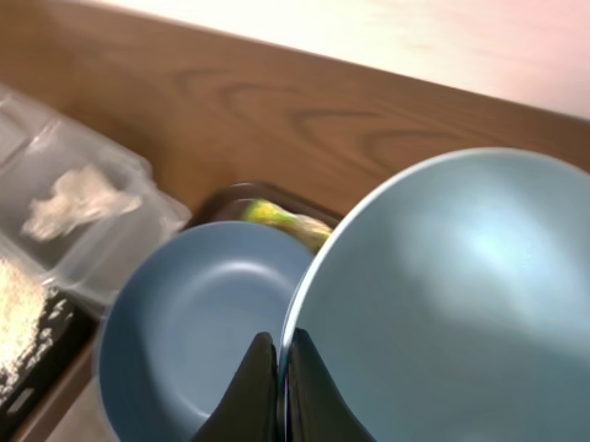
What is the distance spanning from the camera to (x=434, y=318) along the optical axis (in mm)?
136

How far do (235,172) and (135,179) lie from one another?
0.467 feet

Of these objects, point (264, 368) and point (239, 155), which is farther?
point (239, 155)

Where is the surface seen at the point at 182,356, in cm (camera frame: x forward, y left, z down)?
(35.0, 10.1, 12.1)

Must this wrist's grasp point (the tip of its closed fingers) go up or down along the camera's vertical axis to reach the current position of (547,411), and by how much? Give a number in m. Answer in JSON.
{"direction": "down", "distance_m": 0.027}

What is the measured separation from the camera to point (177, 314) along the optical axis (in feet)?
1.193

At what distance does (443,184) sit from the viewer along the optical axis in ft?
0.412

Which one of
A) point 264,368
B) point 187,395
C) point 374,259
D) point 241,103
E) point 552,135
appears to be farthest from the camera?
point 241,103

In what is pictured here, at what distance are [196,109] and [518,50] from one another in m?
0.363

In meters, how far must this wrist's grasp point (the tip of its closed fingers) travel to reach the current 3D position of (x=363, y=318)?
0.041

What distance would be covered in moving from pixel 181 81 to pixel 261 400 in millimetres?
555

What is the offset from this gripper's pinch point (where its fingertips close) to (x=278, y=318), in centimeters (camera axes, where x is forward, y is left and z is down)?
(25.6, 0.9, 5.1)

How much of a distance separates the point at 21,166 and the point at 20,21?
15.69 inches

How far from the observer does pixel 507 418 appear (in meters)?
0.134

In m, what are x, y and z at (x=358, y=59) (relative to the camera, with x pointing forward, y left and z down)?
(0.492, -0.077, -0.198)

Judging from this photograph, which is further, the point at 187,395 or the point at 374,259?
the point at 187,395

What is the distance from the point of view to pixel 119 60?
598mm

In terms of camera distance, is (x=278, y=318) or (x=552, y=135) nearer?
(x=278, y=318)

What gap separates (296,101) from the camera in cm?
48.8

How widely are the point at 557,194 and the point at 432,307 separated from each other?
0.172 ft

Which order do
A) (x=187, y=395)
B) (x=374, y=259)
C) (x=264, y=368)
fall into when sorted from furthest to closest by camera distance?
(x=187, y=395) → (x=374, y=259) → (x=264, y=368)

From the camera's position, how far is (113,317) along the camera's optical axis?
1.106 feet

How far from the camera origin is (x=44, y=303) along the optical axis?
1.324 feet

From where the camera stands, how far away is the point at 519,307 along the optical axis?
0.140 metres

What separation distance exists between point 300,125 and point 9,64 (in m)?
0.556

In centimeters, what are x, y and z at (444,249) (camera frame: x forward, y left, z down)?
(13.6, -5.0, 1.0)

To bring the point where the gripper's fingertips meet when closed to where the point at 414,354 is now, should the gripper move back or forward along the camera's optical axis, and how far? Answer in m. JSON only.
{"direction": "forward", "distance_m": 0.038}
